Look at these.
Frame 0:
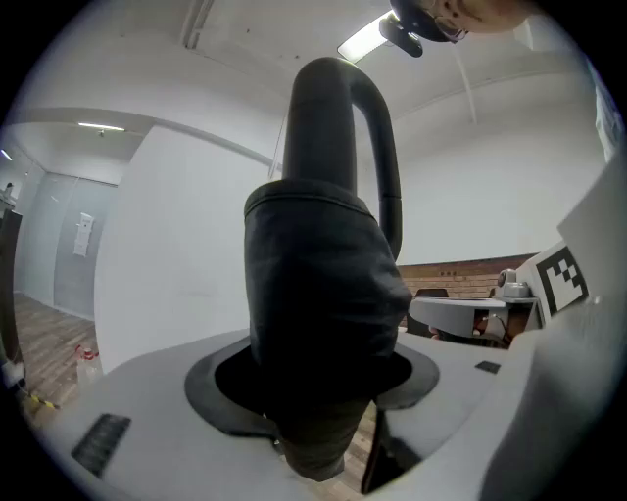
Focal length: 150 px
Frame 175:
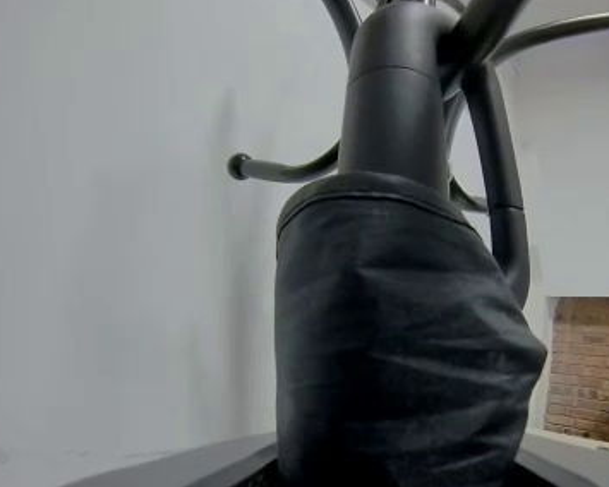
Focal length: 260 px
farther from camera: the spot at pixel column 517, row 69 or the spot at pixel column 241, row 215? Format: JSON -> {"estimate": "spot at pixel column 517, row 69"}
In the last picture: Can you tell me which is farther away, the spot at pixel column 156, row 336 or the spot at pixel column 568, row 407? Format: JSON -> {"estimate": "spot at pixel column 568, row 407"}
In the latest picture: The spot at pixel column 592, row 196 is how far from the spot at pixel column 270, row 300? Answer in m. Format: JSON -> {"estimate_m": 1.60}
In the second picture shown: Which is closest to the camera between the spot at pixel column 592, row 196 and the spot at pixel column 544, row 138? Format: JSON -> {"estimate": "spot at pixel column 592, row 196"}
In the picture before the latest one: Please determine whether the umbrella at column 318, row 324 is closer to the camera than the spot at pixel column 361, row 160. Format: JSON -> {"estimate": true}
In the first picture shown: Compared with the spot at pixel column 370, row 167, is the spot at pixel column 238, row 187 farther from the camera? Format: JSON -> {"estimate": false}
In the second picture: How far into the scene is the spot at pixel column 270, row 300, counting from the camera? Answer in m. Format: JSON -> {"estimate_m": 0.42}
